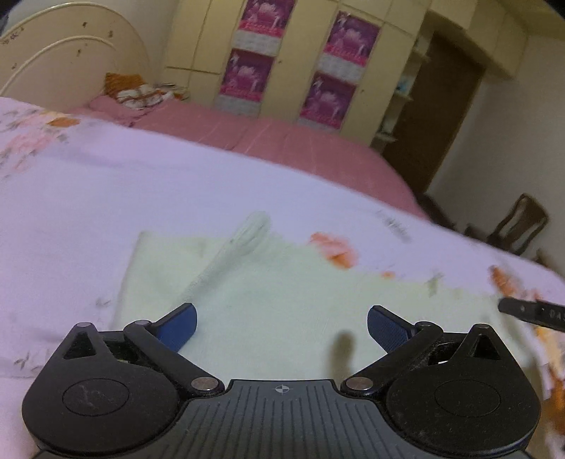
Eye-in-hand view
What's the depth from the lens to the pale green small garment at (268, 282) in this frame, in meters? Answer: 0.194 meters from the camera.
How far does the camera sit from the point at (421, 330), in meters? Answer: The point at (421, 330) sits about 0.091 meters away.
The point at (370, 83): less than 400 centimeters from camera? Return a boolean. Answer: True
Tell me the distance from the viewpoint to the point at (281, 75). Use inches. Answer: About 77.5 inches.
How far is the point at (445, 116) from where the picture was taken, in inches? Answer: Somewhere near 97.8 inches.
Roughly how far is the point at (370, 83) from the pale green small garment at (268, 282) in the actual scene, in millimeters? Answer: Straight line: 2456 millimeters.
